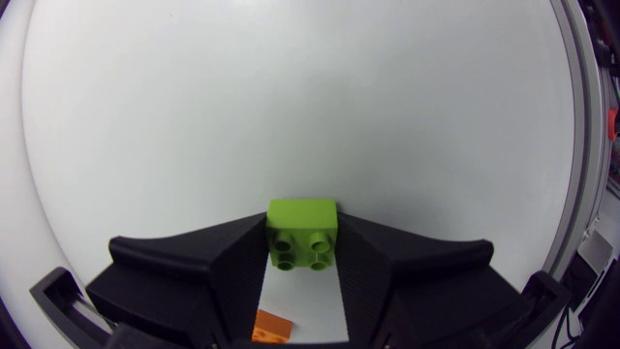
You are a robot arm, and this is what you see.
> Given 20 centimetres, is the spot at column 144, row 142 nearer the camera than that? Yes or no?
yes
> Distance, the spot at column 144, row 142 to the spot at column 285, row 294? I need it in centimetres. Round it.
Just about 14 centimetres.
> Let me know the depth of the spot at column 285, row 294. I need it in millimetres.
Roughly 136 millimetres.
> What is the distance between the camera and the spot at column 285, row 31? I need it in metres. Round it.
Close to 0.09 metres.
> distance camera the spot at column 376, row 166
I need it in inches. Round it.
The camera is 4 inches from the spot at column 376, row 166.
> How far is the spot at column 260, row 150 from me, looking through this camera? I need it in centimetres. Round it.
Its depth is about 11 centimetres.
